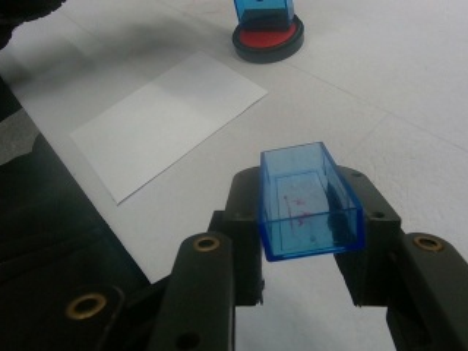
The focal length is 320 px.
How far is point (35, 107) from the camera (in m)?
0.311
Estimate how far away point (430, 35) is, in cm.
28.1
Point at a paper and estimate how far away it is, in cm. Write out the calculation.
Location: (149, 129)
Edge pixels: (94, 169), (230, 69)
Span in pixels = √((230 − 94)² + (169 − 69)²) = 169 px
Actual span ≈ 14.7 cm
Depth = focal length × actual span / span in pixels = 320 × 14.7 / 169 = 27.8 cm
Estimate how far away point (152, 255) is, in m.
0.202
